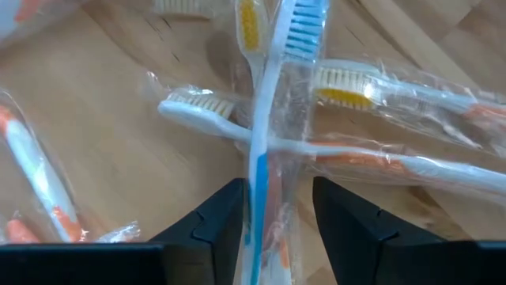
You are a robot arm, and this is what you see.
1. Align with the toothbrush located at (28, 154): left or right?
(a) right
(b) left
b
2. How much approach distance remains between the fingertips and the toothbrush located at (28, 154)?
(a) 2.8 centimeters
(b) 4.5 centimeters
a
